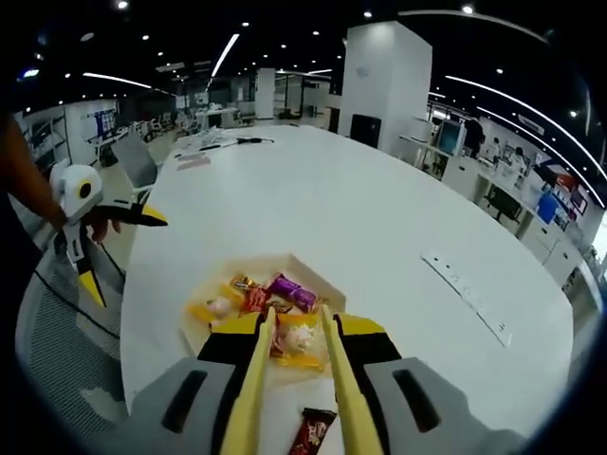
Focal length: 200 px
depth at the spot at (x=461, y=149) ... 1.6 metres.
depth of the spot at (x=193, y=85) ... 4.5 metres.
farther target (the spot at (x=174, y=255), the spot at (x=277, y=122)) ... The spot at (x=277, y=122).
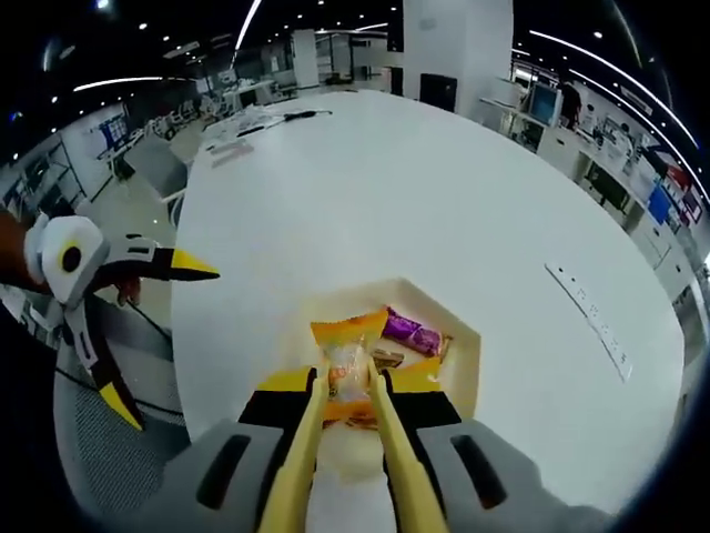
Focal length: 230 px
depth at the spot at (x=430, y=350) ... 0.2 metres.
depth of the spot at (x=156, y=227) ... 0.8 metres.
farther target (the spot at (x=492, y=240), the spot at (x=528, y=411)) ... The spot at (x=492, y=240).
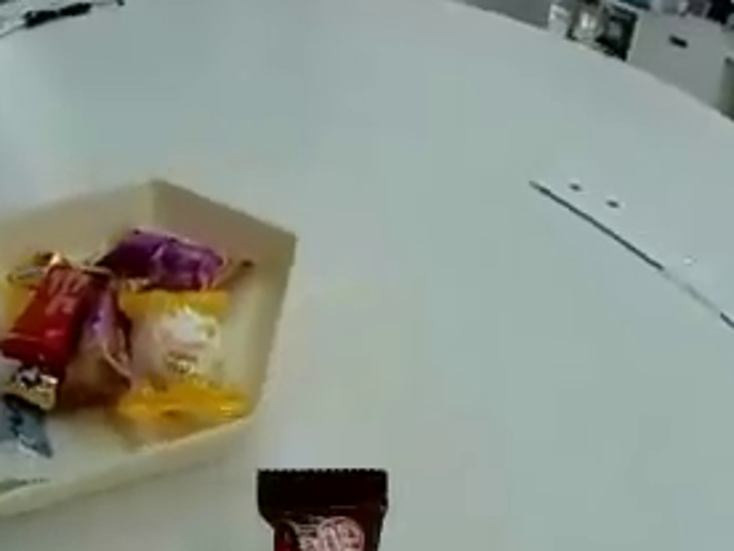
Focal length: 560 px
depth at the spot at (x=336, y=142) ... 0.5 metres.
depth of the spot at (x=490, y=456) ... 0.2 metres.
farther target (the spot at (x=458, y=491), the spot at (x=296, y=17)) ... The spot at (x=296, y=17).
